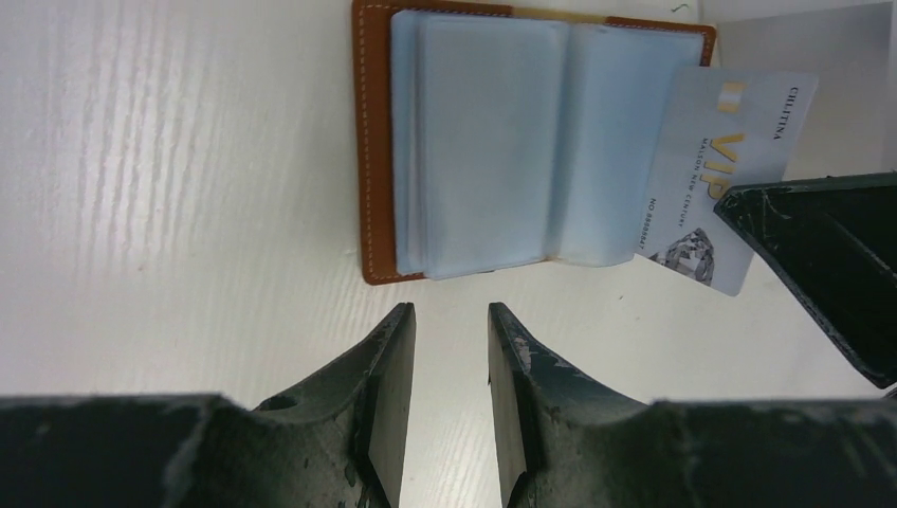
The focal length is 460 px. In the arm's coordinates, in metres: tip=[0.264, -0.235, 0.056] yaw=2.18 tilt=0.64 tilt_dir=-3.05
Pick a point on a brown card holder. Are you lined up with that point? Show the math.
Brown card holder: pixel (381, 272)
Going straight down, the gripper lands at: (418, 273)
Offset right in the picture ≈ -0.013 m
Offset up in the picture ≈ -0.001 m
Picture right, in the arm's axes = (cos(yaw), sin(yaw)) = (cos(2.18), sin(2.18)) = (-0.572, 0.820)
Picture up, in the arm's axes = (-sin(yaw), cos(yaw)) = (-0.820, -0.572)
Move = offset right · picture right + offset up · picture up = -0.013 · (-0.572, 0.820) + (-0.001) · (-0.820, -0.572) = (0.008, -0.010) m
New position = tip + move = (0.264, -0.235) + (0.008, -0.010) = (0.272, -0.245) m
Length of the move = √(0.008² + (-0.010)²) = 0.013 m
Lined up (within 0.02 m)? 0.013 < 0.02, so yes
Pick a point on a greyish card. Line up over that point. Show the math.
Greyish card: pixel (736, 110)
Going straight down, the gripper lands at: (418, 273)
Offset right in the picture ≈ 0.124 m
Offset up in the picture ≈ 0.060 m
Picture right, in the arm's axes = (cos(yaw), sin(yaw)) = (cos(2.18), sin(2.18)) = (-0.572, 0.820)
Picture up, in the arm's axes = (-sin(yaw), cos(yaw)) = (-0.820, -0.572)
Move = offset right · picture right + offset up · picture up = 0.124 · (-0.572, 0.820) + 0.060 · (-0.820, -0.572) = (-0.120, 0.067) m
New position = tip + move = (0.264, -0.235) + (-0.120, 0.067) = (0.144, -0.168) m
Length of the move = √((-0.120)² + 0.067²) = 0.137 m
Already lined up (within 0.02 m)? 0.137 ≥ 0.02, so no
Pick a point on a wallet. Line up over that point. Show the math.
Wallet: pixel (512, 95)
Going straight down, the gripper lands at: (418, 273)
Offset right in the picture ≈ 0.044 m
Offset up in the picture ≈ 0.066 m
Picture right, in the arm's axes = (cos(yaw), sin(yaw)) = (cos(2.18), sin(2.18)) = (-0.572, 0.820)
Picture up, in the arm's axes = (-sin(yaw), cos(yaw)) = (-0.820, -0.572)
Move = offset right · picture right + offset up · picture up = 0.044 · (-0.572, 0.820) + 0.066 · (-0.820, -0.572) = (-0.079, -0.002) m
New position = tip + move = (0.264, -0.235) + (-0.079, -0.002) = (0.185, -0.237) m
Length of the move = √((-0.079)² + (-0.002)²) = 0.079 m
Already lined up (within 0.02 m)? 0.079 ≥ 0.02, so no
